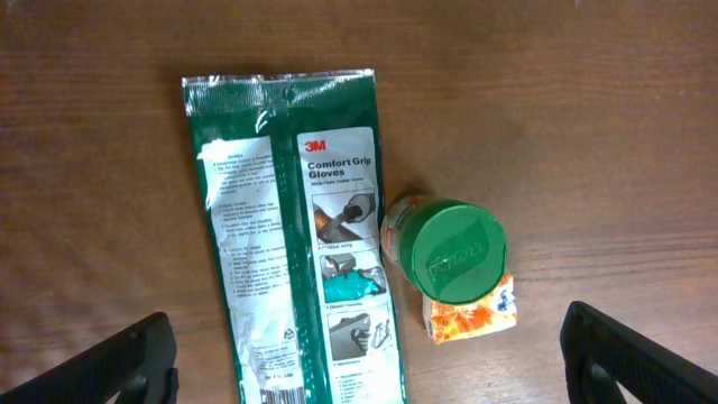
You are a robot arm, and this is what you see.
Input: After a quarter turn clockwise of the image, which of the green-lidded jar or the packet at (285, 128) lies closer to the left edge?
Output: The green-lidded jar
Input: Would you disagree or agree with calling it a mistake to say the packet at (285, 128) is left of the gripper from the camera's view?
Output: Disagree
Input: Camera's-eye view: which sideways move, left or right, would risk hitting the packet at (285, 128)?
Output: Left
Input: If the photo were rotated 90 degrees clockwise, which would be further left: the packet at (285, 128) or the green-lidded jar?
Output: The green-lidded jar
